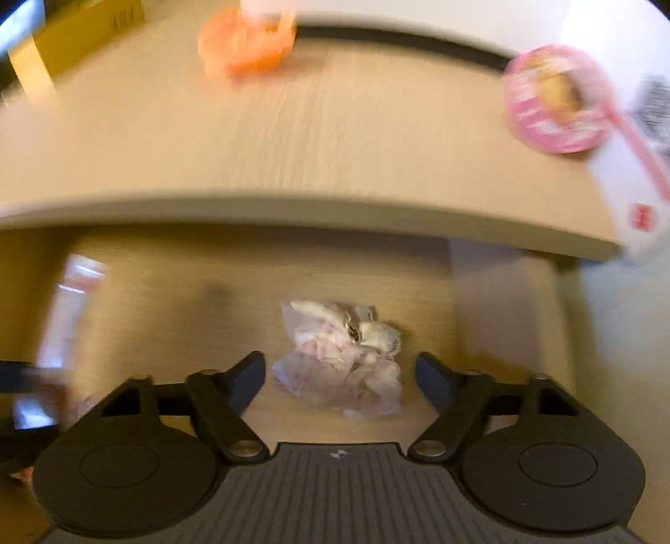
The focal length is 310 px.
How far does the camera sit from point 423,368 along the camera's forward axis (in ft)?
0.38

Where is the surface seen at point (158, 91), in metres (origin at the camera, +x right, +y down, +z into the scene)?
(-0.097, -0.115, 0.144)

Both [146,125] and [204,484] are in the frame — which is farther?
[146,125]

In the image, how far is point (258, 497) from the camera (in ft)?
0.15

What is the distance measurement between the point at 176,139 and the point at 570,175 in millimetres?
182

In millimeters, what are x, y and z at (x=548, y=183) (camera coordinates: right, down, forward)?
(98, -46, 111)

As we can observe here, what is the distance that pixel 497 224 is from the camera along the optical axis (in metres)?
0.11

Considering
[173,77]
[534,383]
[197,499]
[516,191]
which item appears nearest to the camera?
[197,499]

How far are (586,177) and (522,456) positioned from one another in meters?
0.14

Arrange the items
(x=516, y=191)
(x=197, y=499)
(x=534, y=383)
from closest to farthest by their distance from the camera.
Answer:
(x=197, y=499), (x=534, y=383), (x=516, y=191)

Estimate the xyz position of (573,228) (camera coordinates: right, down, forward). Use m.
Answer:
(0.101, -0.024, 0.101)

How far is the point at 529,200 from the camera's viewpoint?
0.348 ft

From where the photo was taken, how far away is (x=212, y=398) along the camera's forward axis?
0.08 metres

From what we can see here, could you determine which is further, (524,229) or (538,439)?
(524,229)

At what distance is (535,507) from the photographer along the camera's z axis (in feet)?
0.12

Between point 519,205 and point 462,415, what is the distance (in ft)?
0.27

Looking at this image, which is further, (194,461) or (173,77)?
(173,77)

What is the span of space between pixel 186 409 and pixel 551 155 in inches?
7.28

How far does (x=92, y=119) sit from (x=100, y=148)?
48 millimetres

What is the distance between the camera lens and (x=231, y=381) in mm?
98

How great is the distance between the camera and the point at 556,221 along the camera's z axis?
0.335 feet

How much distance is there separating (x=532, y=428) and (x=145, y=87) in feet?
0.79

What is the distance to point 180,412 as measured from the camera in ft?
0.27
